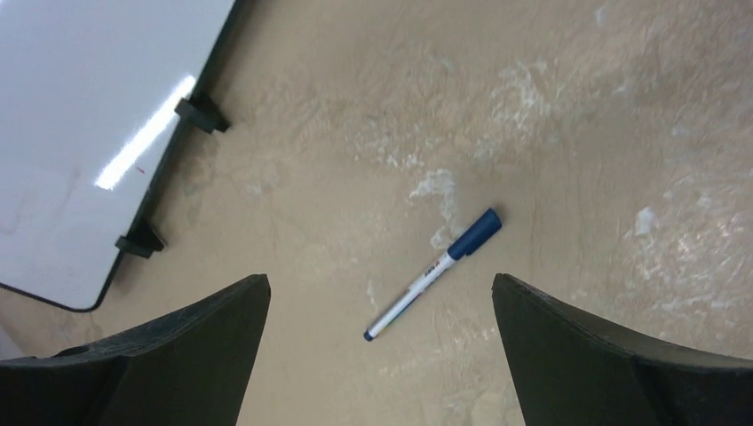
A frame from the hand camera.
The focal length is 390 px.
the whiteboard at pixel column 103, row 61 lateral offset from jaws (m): 0.20 left
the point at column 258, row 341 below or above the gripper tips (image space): below
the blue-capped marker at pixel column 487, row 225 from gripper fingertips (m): 0.12
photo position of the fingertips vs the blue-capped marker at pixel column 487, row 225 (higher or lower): lower
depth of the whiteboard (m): 0.28
